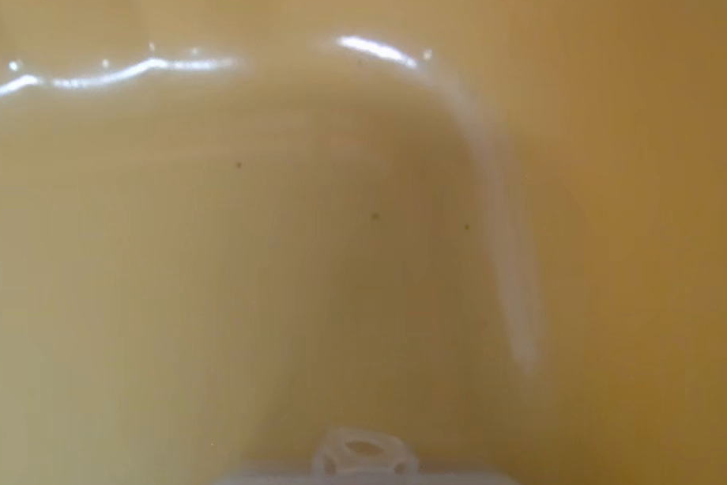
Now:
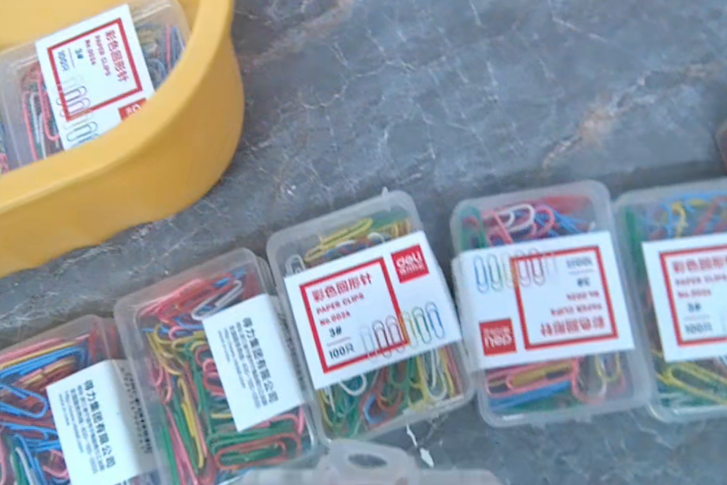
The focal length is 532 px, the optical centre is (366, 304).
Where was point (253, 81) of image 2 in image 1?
out of view
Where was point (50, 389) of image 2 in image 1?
out of view
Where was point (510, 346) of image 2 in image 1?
out of view
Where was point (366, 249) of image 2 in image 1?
out of view
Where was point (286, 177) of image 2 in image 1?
out of view
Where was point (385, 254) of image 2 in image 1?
out of view
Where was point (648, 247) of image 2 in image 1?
out of view
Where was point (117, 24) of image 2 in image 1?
out of view
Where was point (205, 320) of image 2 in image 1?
out of view
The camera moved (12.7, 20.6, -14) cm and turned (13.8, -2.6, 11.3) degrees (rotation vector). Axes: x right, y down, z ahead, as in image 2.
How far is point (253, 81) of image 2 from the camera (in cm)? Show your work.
Match in image 1: out of view, so can't triangulate
Depth ≈ 21.5 cm
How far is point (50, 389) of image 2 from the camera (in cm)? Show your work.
Match in image 1: out of view, so can't triangulate
Depth ≈ 16.8 cm
